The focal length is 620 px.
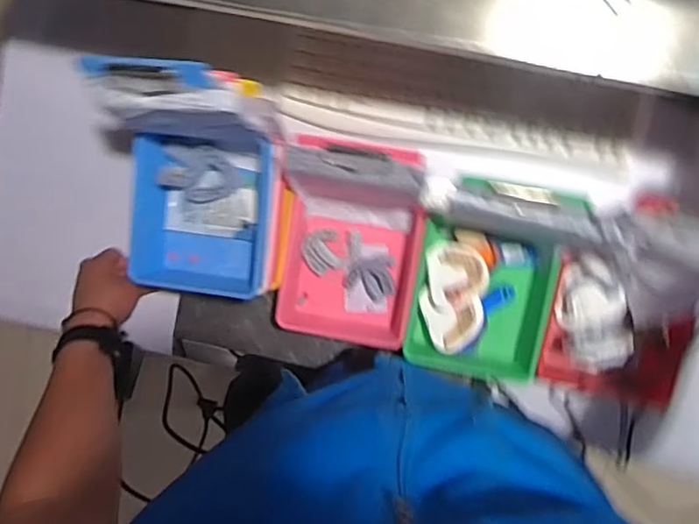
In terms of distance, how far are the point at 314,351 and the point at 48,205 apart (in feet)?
1.445

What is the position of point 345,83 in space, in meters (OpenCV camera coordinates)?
(-0.005, -0.210, 0.726)

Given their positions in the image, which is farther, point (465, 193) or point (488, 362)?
point (488, 362)

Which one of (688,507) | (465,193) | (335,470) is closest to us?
(335,470)

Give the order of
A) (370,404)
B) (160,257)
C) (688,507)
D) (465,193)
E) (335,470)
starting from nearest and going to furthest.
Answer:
(335,470) → (370,404) → (465,193) → (160,257) → (688,507)

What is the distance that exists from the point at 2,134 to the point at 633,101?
2.541 feet

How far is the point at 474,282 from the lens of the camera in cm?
69.7

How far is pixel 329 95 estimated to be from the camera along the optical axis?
0.731m

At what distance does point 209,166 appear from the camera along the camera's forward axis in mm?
682

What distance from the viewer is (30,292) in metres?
0.894

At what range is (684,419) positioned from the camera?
2.449ft

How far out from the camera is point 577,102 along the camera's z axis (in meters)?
0.696

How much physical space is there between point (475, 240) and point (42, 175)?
59.7 centimetres

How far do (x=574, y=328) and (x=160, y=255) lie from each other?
1.598ft

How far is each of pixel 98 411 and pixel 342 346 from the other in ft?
1.004

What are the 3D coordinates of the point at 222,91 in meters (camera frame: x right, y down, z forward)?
(-0.107, -0.144, 0.520)

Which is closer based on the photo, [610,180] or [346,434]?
[346,434]

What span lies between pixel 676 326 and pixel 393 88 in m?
0.412

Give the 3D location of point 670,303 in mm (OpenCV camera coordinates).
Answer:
(345, 45, 661)

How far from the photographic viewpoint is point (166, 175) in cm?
66.6

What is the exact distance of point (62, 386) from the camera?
586mm

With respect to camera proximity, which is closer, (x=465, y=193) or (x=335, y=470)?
(x=335, y=470)

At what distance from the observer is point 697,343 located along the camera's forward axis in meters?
0.732
